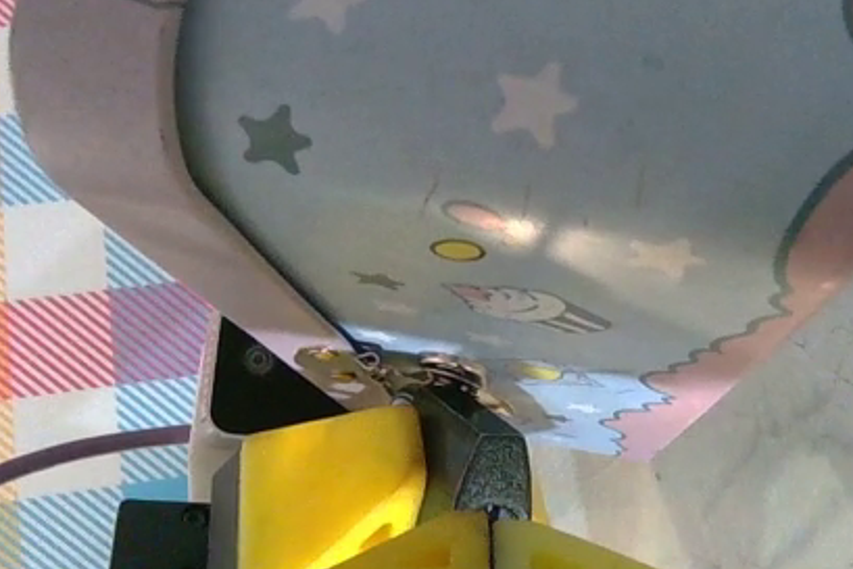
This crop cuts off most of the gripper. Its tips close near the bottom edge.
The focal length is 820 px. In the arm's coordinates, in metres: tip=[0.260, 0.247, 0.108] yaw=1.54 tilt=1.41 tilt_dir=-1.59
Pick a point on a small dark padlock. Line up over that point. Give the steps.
Small dark padlock: pixel (493, 461)
Spot straight below the gripper: right of the image
Gap right in the image ~ -0.025 m
Gap up in the image ~ -0.008 m
Image right, in the arm's axes = (cos(yaw), sin(yaw)) = (cos(1.54), sin(1.54)) = (0.031, 1.000)
Image up, in the arm's axes = (-sin(yaw), cos(yaw)) = (-1.000, 0.031)
Move = gap right * image right + gap up * image up = -0.025 * (0.031, 1.000) + (-0.008) * (-1.000, 0.031) = (0.007, -0.025) m
New position = tip + move = (0.260, 0.247) + (0.007, -0.025) = (0.267, 0.222) m
Distance to move = sqrt(0.007**2 + (-0.025)**2) = 0.026 m
Lined up to begin with (within 0.02 m)? 0.026 >= 0.02, so no
